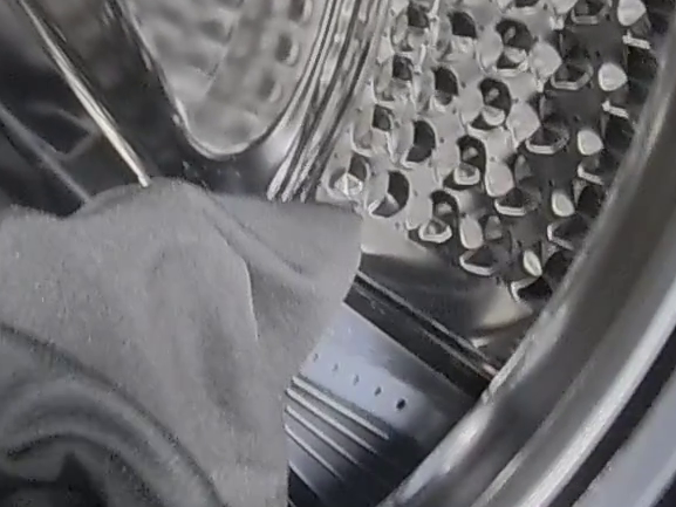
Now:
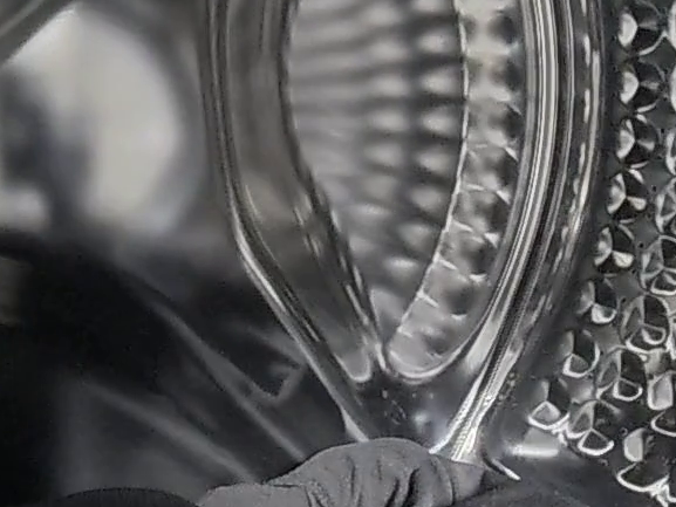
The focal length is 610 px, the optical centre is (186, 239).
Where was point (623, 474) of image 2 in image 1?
[414, 230]
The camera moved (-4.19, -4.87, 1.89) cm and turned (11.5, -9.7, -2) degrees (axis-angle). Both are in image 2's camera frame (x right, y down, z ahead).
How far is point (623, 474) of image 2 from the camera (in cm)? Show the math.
Match in image 1: (414, 230)
Lens distortion: too large to triangulate
Depth by eye ≈ 21.7 cm
